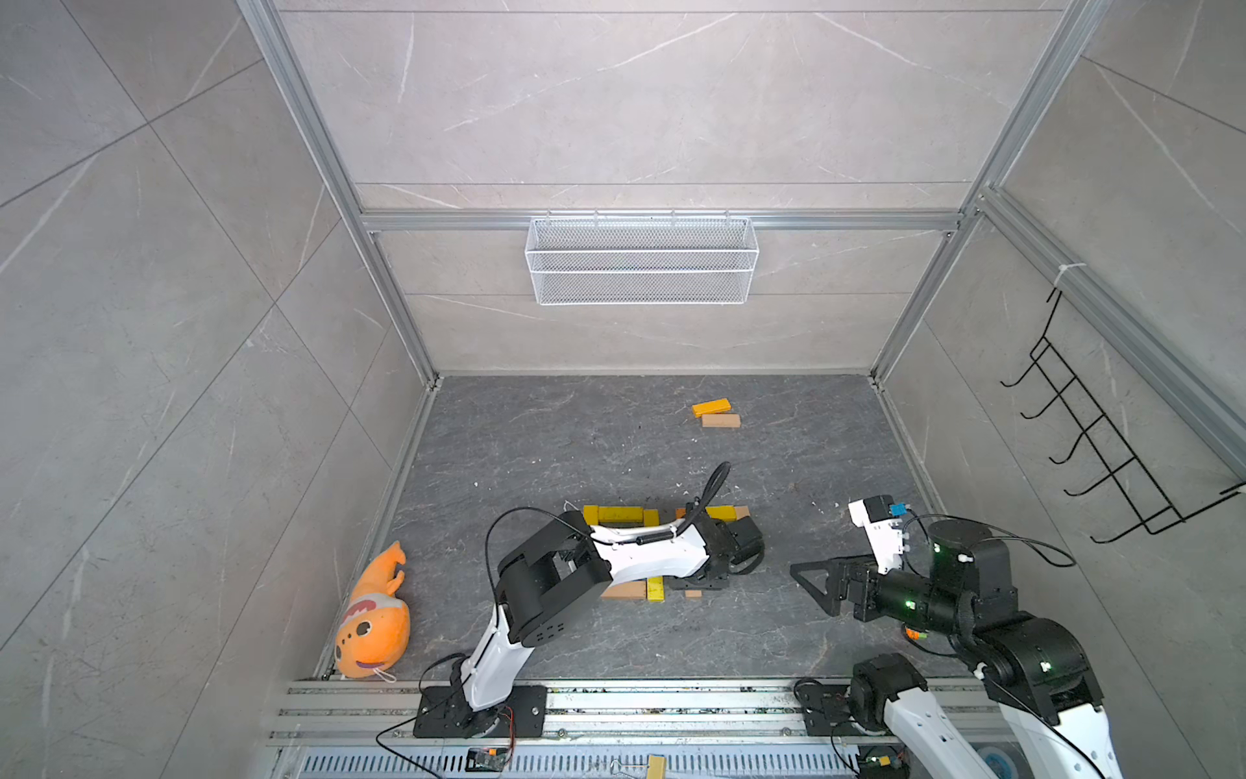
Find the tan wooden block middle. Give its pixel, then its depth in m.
(712, 420), 1.122 m
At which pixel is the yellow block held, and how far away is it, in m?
(607, 515), 0.962 m
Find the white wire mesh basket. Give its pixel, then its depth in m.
(706, 267), 0.898 m
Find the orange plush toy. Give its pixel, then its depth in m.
(374, 631), 0.740 m
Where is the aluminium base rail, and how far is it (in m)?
(594, 729), 0.744 m
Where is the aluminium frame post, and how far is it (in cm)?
(301, 82), 75.4 cm
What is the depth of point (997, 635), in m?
0.44
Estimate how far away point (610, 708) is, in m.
0.77
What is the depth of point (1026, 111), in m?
0.79
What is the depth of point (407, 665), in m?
0.80
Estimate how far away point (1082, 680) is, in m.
0.42
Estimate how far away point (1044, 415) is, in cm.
78.3
